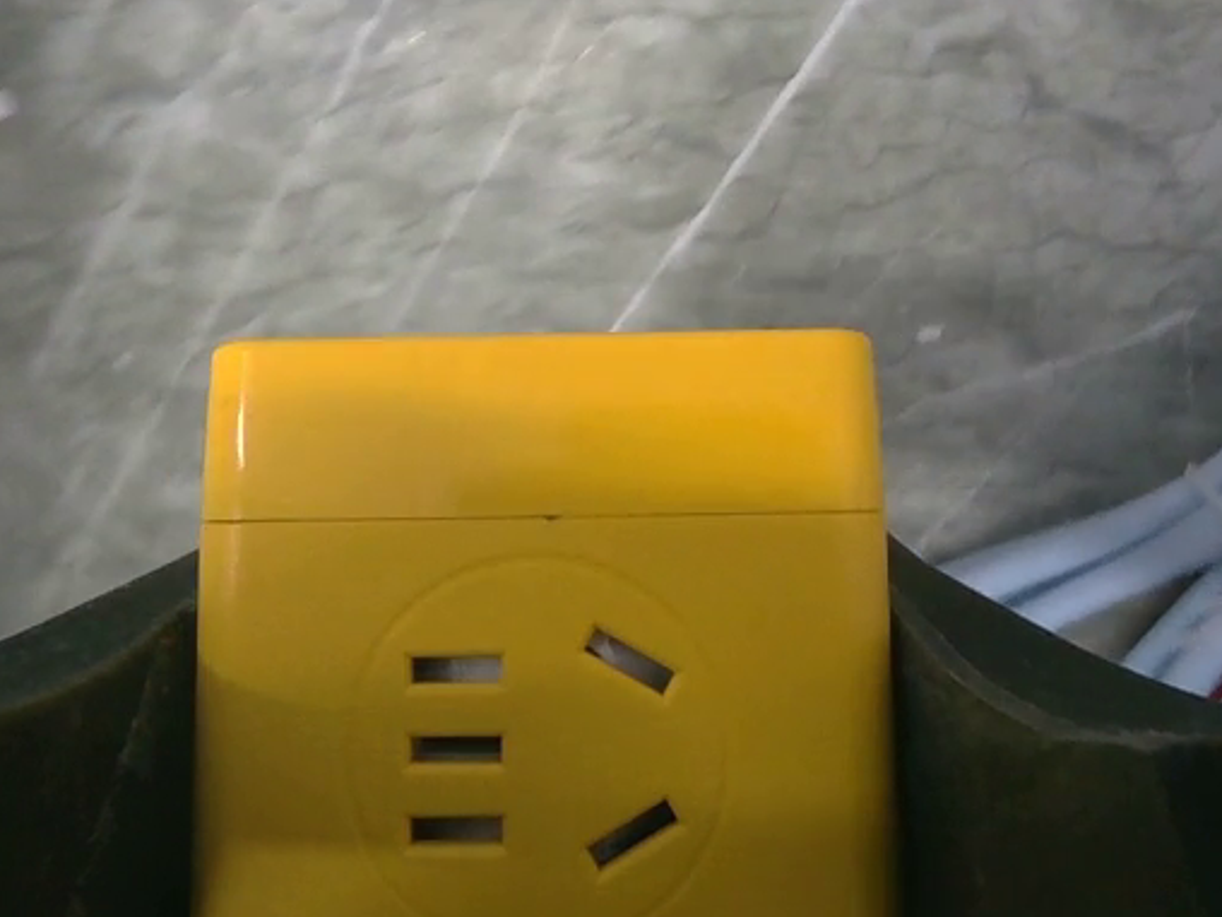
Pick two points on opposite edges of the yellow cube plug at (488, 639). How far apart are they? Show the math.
Actual size: about 5.8 cm
Opposite edges: (203, 639), (888, 639)
Size in the image = 888 - 203 = 685 px
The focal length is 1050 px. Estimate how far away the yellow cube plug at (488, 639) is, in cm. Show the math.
Distance = focal length * actual size / size in the image = 1050 * 5.8 / 685 = 8.9 cm
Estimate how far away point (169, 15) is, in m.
0.213
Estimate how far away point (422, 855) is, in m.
0.086
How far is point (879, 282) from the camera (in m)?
0.199
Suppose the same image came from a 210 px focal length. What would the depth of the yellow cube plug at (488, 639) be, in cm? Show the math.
Distance = focal length * actual size / size in the image = 210 * 5.8 / 685 = 1.8 cm
